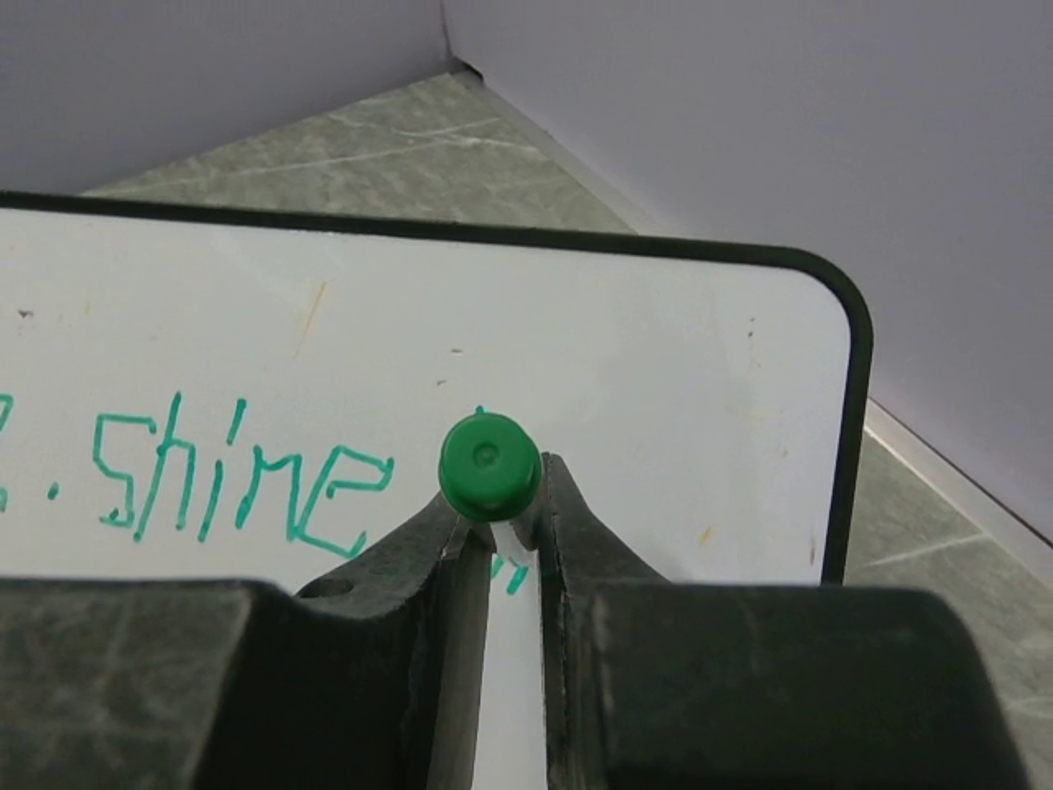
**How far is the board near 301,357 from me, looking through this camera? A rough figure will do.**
Approximately 20 cm.

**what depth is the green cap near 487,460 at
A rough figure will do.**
Approximately 10 cm.

